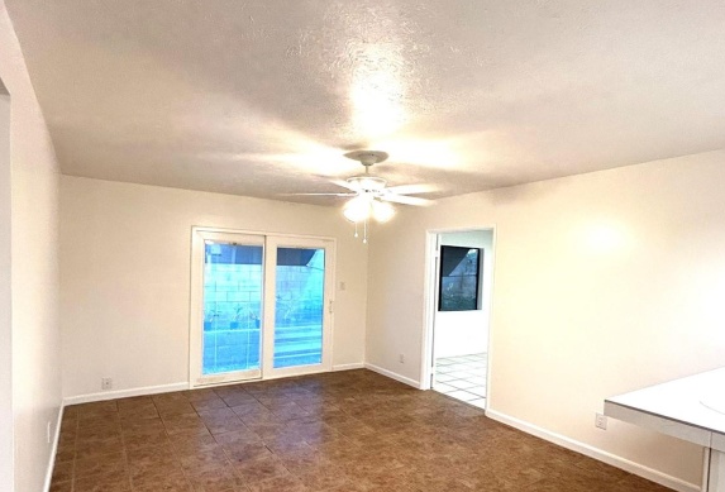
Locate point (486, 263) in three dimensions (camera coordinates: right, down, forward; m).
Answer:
(2.28, 0.36, 7.48)

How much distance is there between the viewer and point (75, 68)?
6.28 feet

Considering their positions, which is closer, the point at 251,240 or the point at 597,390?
the point at 597,390

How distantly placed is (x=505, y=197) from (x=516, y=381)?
5.87ft

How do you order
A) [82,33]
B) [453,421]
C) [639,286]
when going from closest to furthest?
[82,33] < [639,286] < [453,421]

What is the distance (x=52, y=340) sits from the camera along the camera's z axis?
3.17 metres

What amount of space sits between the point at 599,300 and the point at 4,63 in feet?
12.2

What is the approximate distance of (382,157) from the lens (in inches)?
120

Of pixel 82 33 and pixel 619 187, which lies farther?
pixel 619 187

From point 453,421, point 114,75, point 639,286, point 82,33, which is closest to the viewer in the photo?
point 82,33

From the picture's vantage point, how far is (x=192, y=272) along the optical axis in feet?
15.6

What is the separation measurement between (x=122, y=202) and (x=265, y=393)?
101 inches

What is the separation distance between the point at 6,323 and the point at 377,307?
4.63 metres

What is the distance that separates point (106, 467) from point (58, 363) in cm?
144

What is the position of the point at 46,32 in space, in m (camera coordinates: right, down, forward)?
(-1.16, -0.78, 1.62)

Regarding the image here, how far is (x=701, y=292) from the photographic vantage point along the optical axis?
106 inches

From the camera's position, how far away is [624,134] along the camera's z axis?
248cm

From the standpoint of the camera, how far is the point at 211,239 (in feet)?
16.1

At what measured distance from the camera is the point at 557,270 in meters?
3.56

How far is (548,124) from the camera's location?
2351 millimetres

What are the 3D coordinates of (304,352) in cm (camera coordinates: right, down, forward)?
(-79, 148, 555)

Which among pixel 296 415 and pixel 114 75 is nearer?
pixel 114 75

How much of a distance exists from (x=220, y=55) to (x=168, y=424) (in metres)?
3.31
